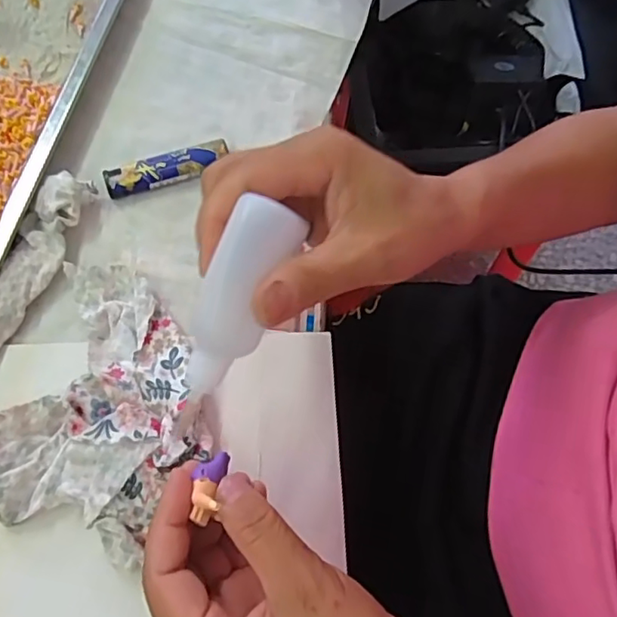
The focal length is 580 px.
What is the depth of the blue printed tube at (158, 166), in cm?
37.2
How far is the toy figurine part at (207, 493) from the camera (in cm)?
26.1
